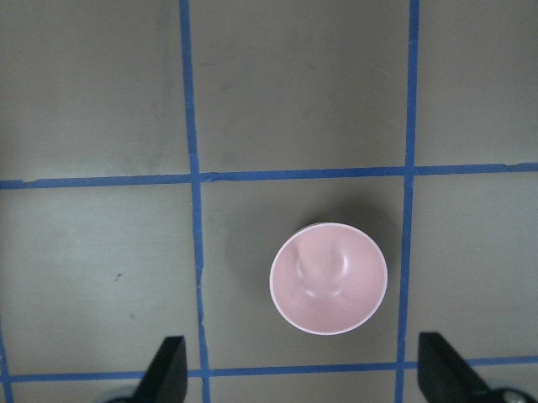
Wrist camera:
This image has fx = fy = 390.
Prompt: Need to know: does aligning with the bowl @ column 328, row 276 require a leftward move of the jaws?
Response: nope

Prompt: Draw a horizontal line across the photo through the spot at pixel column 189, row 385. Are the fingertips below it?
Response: Nope.

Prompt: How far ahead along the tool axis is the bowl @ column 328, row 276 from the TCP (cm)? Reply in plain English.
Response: Roughly 28.1cm ahead of the tips.

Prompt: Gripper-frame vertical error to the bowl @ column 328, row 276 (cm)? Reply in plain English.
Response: Shift 5.6cm down.

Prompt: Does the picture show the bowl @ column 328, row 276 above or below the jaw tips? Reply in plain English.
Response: The bowl @ column 328, row 276 appears above the jaw tips in the picture.

